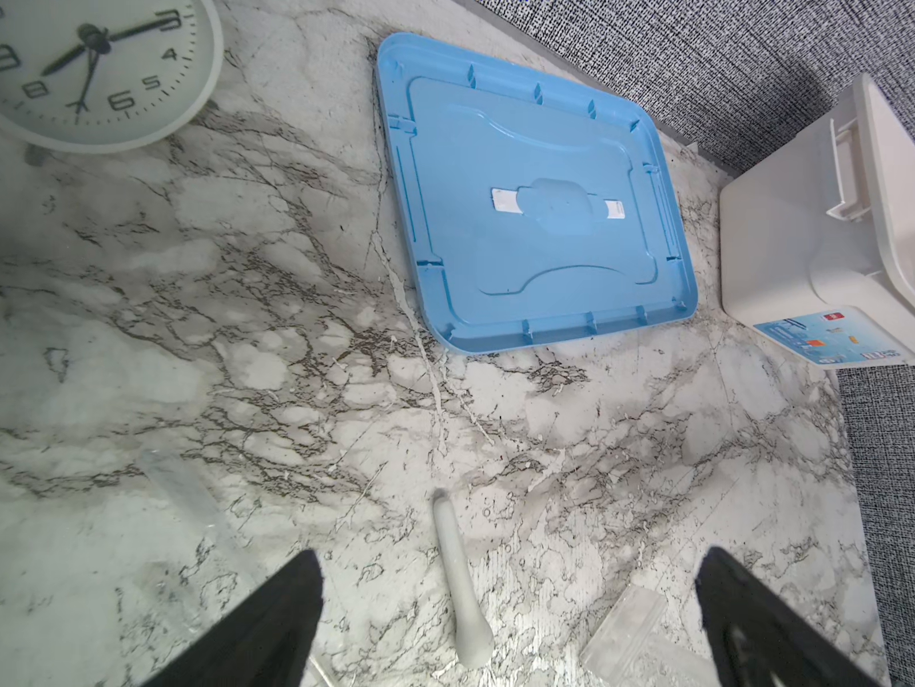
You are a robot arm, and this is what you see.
Would a rightward motion of the gripper carry it away from the white clock @ column 86, row 75? Reply YES or NO. Answer: YES.
Down or up in the picture: which way must the white clock @ column 86, row 75 go to end up at the white pestle @ column 470, row 626? Answer: Down.
if the gripper shifts left, is it moving away from the white pestle @ column 470, row 626? Reply YES or NO. Answer: NO.
Along the gripper's pointing axis, does a displacement of 3.2in leave the fingertips short of the plane level with the white clock @ column 86, row 75? Reply YES or NO. Answer: YES.
